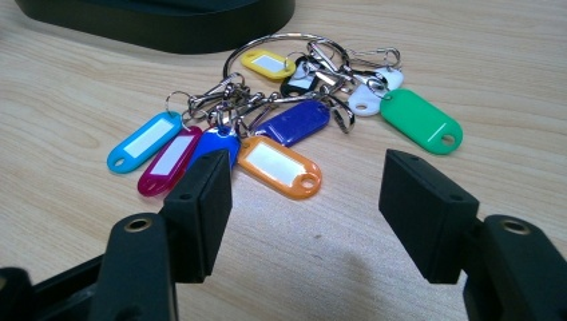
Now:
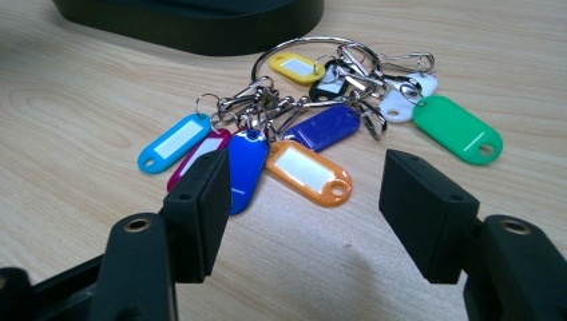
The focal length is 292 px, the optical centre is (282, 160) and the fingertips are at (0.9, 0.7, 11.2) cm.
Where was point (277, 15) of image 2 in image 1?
[247, 12]
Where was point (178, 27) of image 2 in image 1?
[147, 25]
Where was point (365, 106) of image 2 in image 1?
[334, 100]
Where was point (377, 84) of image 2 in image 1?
[346, 79]
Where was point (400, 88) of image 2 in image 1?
[367, 83]
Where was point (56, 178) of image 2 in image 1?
[20, 181]
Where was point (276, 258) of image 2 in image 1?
[248, 252]
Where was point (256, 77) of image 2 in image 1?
[227, 74]
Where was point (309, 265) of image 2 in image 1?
[280, 257]
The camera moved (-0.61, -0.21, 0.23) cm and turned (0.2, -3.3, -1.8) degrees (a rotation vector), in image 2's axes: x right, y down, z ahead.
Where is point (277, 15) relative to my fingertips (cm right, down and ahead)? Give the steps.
Match in image 1: (247, 12)
Lens distortion: small
Corrected for the turn = (247, 12) rotated by (-0.2, 3.3, 1.8) degrees = (269, 13)
Parallax in x = 269 - 277 = -8 px, too small to triangulate
Depth ≈ 20.6 cm
Right of the camera = (x - centre x) · depth / focal length = (277 - 282) · 20.6 / 292 = -0.4 cm
Down from the camera = (y - centre y) · depth / focal length = (15 - 160) · 20.6 / 292 = -10.2 cm
From the fingertips = (right, down, depth) - fingertips = (-0.4, -10.2, 20.6) - (0.9, 0.7, 11.2) = (-1.3, -10.9, 9.4) cm
Would closing now pinch that exact spot? no
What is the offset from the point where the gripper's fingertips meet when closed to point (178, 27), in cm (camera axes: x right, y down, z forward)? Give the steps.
Match in image 1: (147, 25)
Lens distortion: small
Corrected for the turn = (147, 25) rotated by (-0.2, 3.3, 1.8) degrees = (171, 26)
Parallax in x = 171 - 178 = -7 px, too small to triangulate
Depth ≈ 21.5 cm
Right of the camera ≈ -7.8 cm
Down from the camera ≈ -9.9 cm
From the fingertips = (right, down, depth) - fingertips = (-7.8, -9.9, 21.5) - (0.9, 0.7, 11.2) = (-8.7, -10.6, 10.3) cm
Would closing now pinch that exact spot? no
